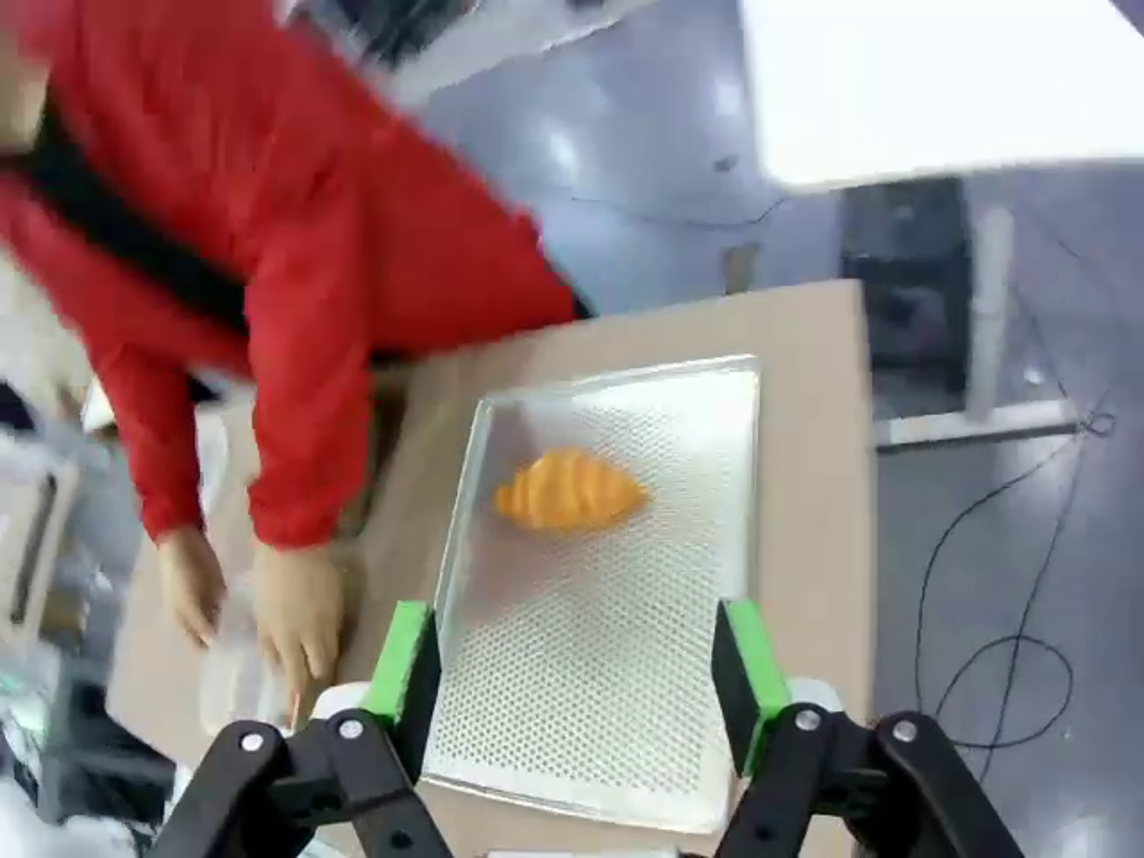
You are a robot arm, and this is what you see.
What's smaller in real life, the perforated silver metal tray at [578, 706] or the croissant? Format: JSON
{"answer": "croissant"}
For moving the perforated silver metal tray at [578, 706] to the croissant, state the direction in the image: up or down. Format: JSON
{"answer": "up"}
